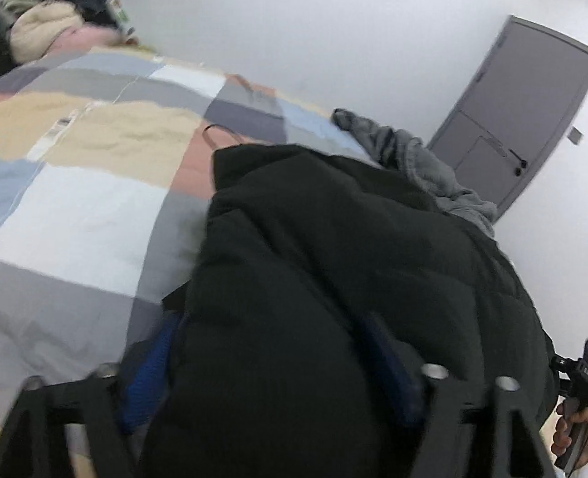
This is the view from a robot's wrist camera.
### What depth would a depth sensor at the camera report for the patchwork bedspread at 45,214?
19.7 centimeters

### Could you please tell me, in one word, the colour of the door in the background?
Grey

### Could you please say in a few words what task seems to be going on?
Handling or folding a dark garment

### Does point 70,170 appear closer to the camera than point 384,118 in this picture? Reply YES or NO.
YES

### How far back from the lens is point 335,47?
142.4 centimeters

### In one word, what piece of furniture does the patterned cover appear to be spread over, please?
Bed

